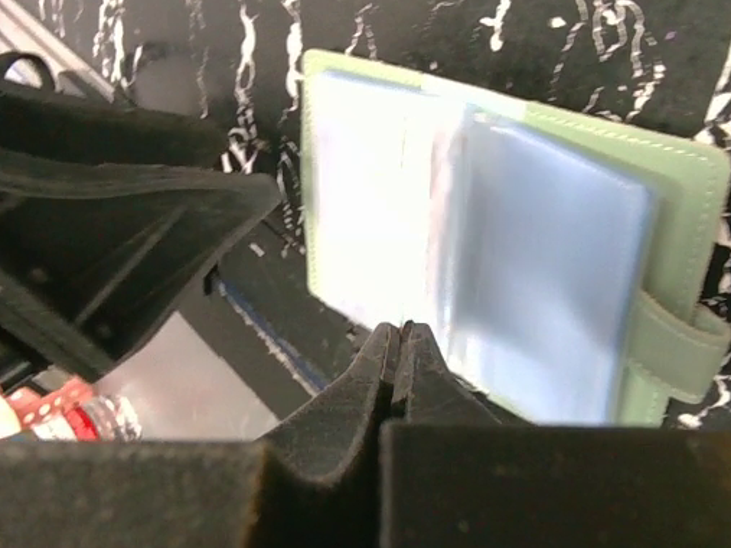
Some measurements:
the spot at pixel (524, 339) farther than the spot at pixel (215, 470) by: 15.4 centimeters
distance from camera to the spot at pixel (671, 59): 14.0 centimeters
direct distance the spot at pixel (263, 230)–the spot at pixel (671, 59): 21.9 centimeters
measured depth of the spot at pixel (263, 230): 31.9 centimeters
